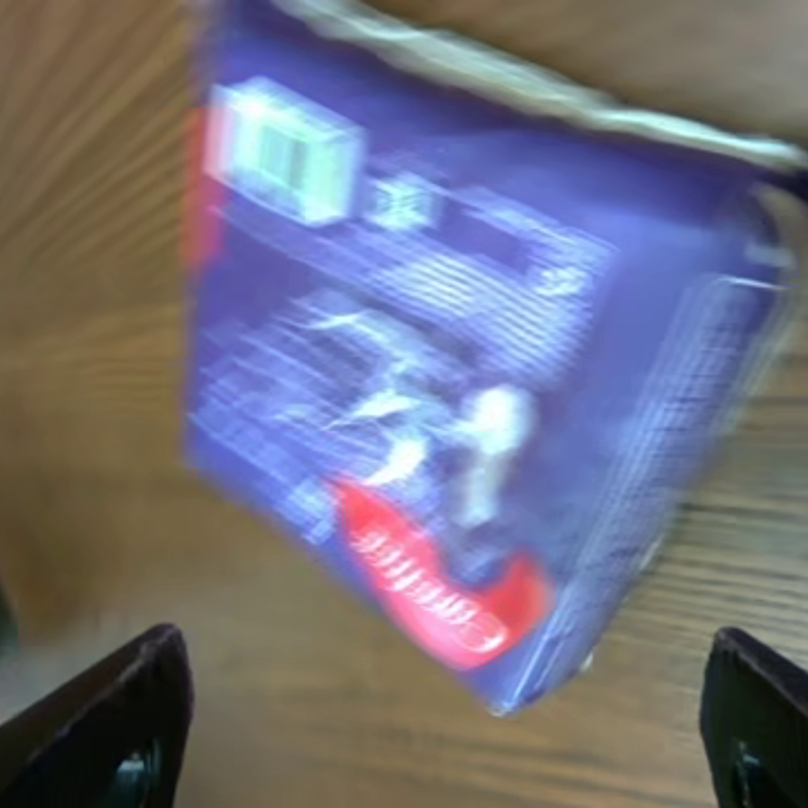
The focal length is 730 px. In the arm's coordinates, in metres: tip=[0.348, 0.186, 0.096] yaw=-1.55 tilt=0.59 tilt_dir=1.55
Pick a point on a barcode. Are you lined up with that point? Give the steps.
Barcode: pixel (292, 155)
Spot straight below the gripper: (585, 512)
Offset right in the picture ≈ -0.067 m
Offset up in the picture ≈ 0.057 m
Picture right, in the arm's axes = (cos(yaw), sin(yaw)) = (cos(-1.55), sin(-1.55)) = (0.021, -1.000)
Picture up, in the arm's axes = (-sin(yaw), cos(yaw)) = (1.000, 0.021)
Move = offset right × picture right + offset up × picture up = -0.067 × (0.021, -1.000) + 0.057 × (1.000, 0.021) = (0.056, 0.068) m
New position = tip + move = (0.348, 0.186) + (0.056, 0.068) = (0.404, 0.254) m
Distance to move = √(0.056² + 0.068²) = 0.088 m
Lined up (within 0.02 m)? 0.088 ≥ 0.02, so no
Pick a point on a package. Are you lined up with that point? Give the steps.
Package: pixel (501, 256)
Spot straight below the gripper: (585, 512)
Offset right in the picture ≈ -0.020 m
Offset up in the picture ≈ 0.043 m
Picture right, in the arm's axes = (cos(yaw), sin(yaw)) = (cos(-1.55), sin(-1.55)) = (0.021, -1.000)
Picture up, in the arm's axes = (-sin(yaw), cos(yaw)) = (1.000, 0.021)
Move = offset right × picture right + offset up × picture up = -0.020 × (0.021, -1.000) + 0.043 × (1.000, 0.021) = (0.043, 0.021) m
New position = tip + move = (0.348, 0.186) + (0.043, 0.021) = (0.391, 0.207) m
Distance to move = √(0.043² + 0.021²) = 0.048 m
Lined up (within 0.02 m)? 0.048 ≥ 0.02, so no
